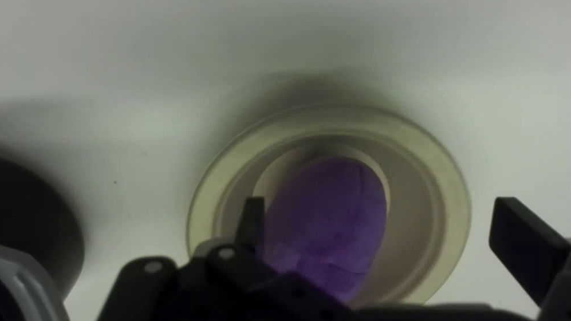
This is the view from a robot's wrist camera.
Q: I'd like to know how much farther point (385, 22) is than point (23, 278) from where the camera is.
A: approximately 5 centimetres
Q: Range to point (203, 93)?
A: approximately 23 centimetres
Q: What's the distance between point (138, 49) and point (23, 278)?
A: approximately 12 centimetres
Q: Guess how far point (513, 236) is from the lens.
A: approximately 14 centimetres
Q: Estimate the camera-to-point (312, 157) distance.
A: approximately 24 centimetres
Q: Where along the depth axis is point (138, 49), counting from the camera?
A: approximately 22 centimetres
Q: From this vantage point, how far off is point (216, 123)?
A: approximately 24 centimetres
